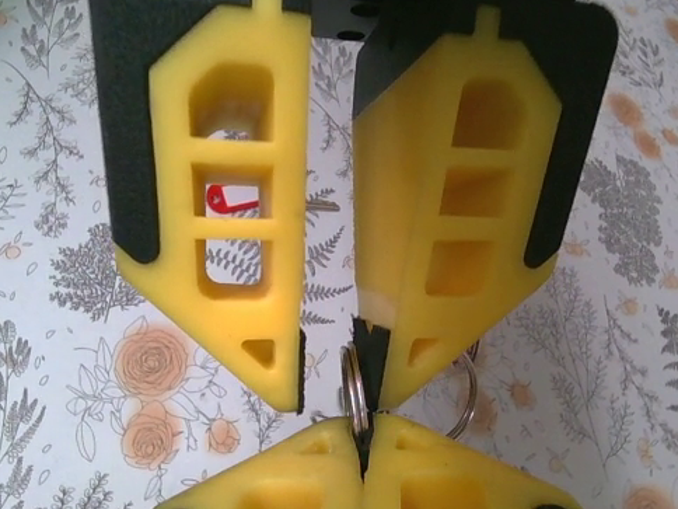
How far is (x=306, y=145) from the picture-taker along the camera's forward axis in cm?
7.3

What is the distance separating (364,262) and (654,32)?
2.141 feet

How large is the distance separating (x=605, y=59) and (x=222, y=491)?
77mm

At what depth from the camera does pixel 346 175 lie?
399 millimetres

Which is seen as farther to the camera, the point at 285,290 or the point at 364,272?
the point at 364,272

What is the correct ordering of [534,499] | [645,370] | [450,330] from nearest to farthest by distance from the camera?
1. [534,499]
2. [450,330]
3. [645,370]

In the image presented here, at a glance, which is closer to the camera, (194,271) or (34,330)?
(194,271)

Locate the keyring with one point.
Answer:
(350, 389)

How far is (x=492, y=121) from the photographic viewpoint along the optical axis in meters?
0.082

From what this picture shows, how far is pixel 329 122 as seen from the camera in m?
0.413

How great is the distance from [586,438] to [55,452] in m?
0.328

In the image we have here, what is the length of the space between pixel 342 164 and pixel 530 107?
0.330 meters

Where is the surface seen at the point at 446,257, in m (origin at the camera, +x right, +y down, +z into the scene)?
(0.018, 0.000, 0.094)

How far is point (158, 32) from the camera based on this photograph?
0.210ft

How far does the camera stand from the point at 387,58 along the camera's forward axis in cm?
9.7

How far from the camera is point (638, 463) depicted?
0.378m

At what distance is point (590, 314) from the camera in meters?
0.415

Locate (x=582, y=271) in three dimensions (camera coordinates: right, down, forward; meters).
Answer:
(0.193, 0.013, 0.429)
